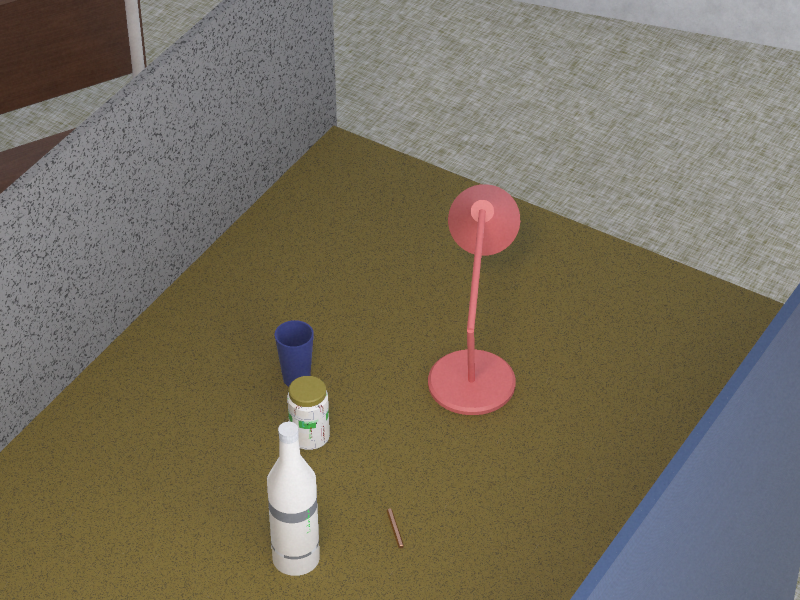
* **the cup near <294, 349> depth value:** 3.78 metres.
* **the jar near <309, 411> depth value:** 3.68 metres.
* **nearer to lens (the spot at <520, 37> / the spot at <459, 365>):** The spot at <459, 365>.
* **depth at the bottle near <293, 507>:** 3.44 metres.
